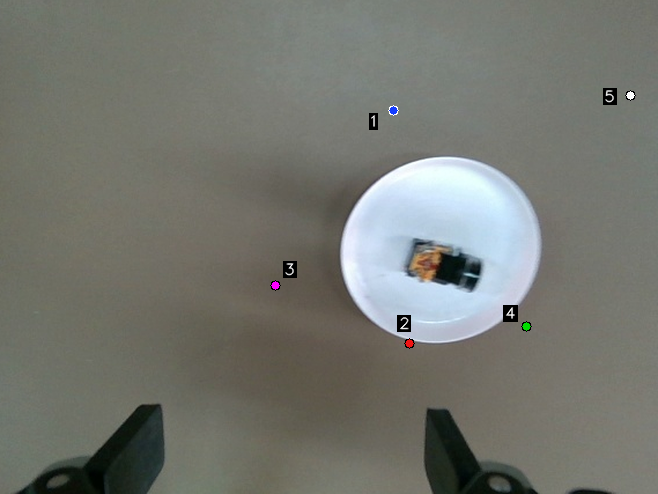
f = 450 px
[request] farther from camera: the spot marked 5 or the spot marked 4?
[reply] the spot marked 4
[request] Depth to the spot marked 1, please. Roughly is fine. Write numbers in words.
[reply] four hundred twelve millimetres
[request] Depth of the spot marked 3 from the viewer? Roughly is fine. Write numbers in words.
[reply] four hundred sixty-seven millimetres
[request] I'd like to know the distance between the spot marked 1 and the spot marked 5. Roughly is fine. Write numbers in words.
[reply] two hundred nine millimetres
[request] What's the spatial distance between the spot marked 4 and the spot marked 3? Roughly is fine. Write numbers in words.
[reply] two hundred sixty-five millimetres
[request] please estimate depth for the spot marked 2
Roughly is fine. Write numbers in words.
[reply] four hundred seventy-seven millimetres
